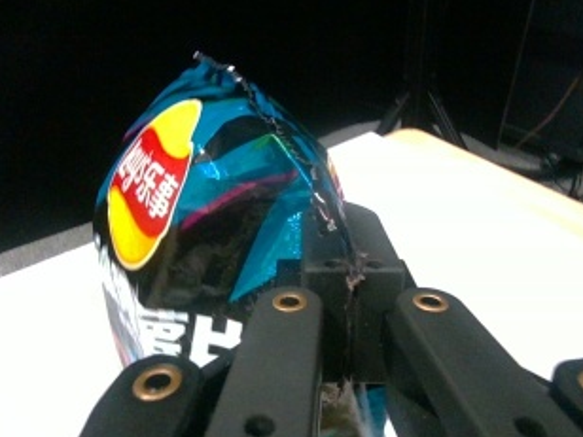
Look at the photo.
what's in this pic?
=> A black gripper at a shiny blue and black snack bag with a red and yellow logo, over a white table against a dark background.
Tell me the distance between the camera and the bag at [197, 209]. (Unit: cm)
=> 10.0
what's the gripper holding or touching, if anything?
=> The edge of a shiny snack bag
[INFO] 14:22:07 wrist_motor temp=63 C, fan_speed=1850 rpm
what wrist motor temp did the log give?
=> The wrist motor temp was 63 C.
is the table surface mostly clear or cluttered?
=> Mostly clear
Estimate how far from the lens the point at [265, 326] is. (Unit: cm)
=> 6.7
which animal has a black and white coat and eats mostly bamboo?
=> The giant panda eats mostly bamboo.
